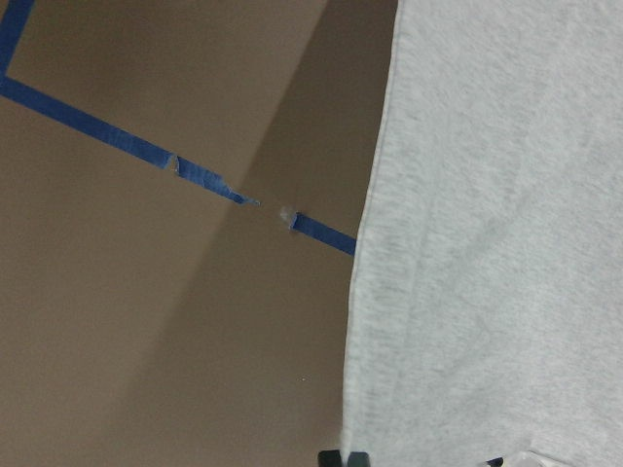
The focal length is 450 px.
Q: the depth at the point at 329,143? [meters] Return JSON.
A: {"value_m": 0.260}
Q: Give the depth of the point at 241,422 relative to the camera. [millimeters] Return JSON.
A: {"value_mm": 276}
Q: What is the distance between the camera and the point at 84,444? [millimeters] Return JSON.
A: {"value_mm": 257}
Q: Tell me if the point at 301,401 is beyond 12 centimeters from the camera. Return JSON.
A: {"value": true}
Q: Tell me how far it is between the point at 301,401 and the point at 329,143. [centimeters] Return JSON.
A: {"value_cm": 15.8}
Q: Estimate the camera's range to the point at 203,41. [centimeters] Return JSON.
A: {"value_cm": 23.5}
